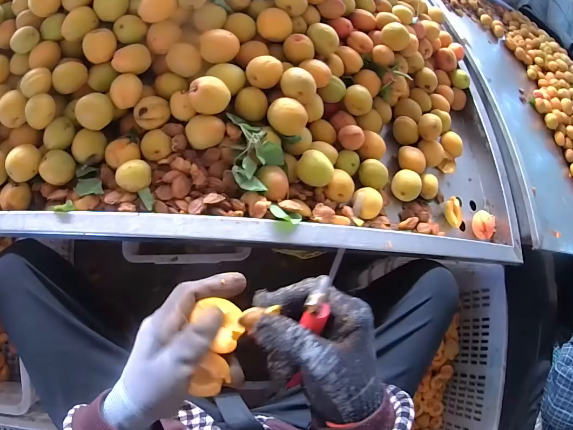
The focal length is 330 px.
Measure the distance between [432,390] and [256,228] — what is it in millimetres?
698

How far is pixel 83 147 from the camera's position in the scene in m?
0.33

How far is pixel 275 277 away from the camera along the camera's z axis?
862 millimetres

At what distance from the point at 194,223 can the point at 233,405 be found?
0.21 meters

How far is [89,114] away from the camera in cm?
31.6

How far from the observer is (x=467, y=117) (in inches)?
22.87

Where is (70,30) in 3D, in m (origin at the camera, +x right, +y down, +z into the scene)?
(-0.243, -0.243, 0.301)

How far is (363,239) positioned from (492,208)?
0.32 m

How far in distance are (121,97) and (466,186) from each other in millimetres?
556

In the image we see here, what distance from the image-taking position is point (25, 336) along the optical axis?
25.9cm

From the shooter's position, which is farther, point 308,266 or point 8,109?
point 308,266

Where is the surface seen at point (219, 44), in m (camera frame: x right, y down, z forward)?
(-0.067, -0.206, 0.355)

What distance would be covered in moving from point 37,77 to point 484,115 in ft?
2.37

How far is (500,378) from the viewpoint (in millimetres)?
595

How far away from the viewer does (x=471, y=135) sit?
57.6 cm

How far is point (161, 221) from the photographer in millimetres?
326

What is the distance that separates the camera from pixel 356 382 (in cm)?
20.8

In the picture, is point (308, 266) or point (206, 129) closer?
point (206, 129)

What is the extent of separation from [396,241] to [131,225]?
1.005 ft

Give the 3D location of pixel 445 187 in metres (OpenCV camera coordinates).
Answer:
(0.276, -0.055, 0.524)
